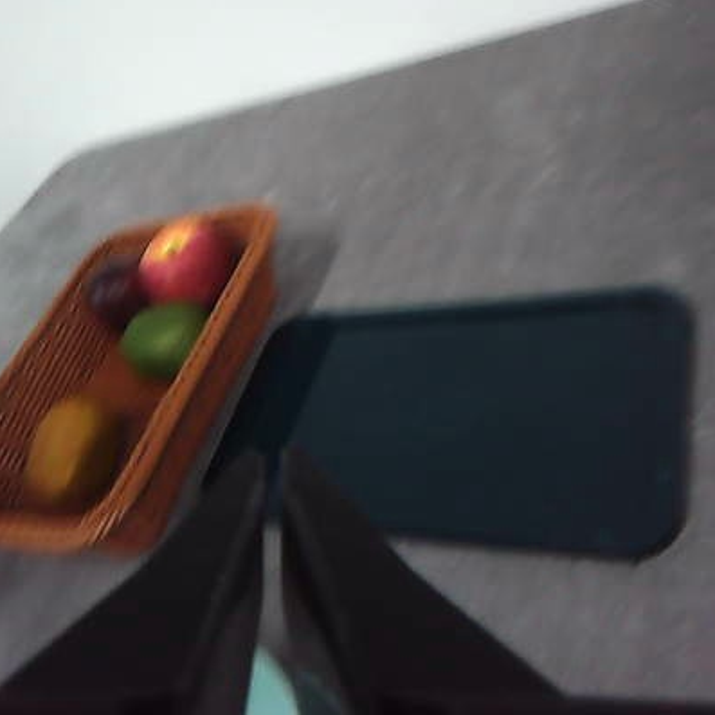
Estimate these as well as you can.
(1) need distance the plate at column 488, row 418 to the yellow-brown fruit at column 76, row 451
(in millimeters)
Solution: 255mm.
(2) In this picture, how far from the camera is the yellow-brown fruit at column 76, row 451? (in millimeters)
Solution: 515mm.
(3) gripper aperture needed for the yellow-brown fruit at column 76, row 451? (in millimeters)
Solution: 56mm.
